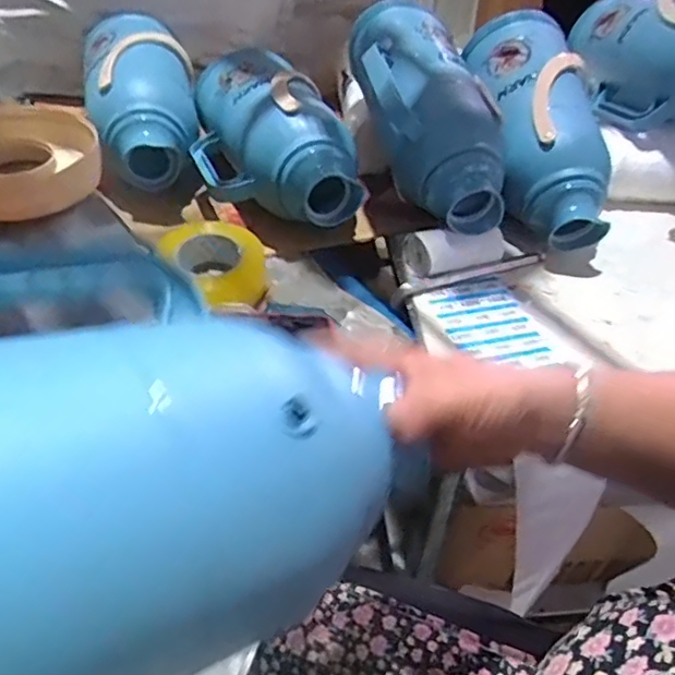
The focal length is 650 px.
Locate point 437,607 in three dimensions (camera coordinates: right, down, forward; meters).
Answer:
(0.081, 0.217, 0.516)

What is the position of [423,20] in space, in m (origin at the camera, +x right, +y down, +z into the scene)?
(0.117, -0.429, 0.897)

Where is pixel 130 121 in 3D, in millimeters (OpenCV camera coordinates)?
(-270, -282, 873)

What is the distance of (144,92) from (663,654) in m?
0.860

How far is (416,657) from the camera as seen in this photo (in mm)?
479

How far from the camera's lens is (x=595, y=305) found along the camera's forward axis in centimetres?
79.7

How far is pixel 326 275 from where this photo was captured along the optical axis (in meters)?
0.837

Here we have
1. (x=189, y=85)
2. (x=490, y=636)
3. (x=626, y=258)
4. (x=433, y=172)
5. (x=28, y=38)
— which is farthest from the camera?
(x=28, y=38)

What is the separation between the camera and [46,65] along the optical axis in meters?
1.129

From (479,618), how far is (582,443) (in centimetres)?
21.6

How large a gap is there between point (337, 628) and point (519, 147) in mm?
595

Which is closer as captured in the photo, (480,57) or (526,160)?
(526,160)

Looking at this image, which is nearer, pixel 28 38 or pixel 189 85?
pixel 189 85

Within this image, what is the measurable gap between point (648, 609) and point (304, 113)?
670 mm

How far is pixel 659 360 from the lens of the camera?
751 millimetres

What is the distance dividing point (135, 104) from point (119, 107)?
2.3 centimetres

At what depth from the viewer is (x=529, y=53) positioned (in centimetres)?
87.9

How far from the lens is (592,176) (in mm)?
808

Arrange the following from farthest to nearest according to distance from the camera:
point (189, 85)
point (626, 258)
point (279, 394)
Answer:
1. point (189, 85)
2. point (626, 258)
3. point (279, 394)

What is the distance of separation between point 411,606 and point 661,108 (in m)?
0.735

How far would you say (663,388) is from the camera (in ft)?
1.252

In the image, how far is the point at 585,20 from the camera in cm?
96.8

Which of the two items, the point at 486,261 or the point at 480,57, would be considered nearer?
the point at 486,261
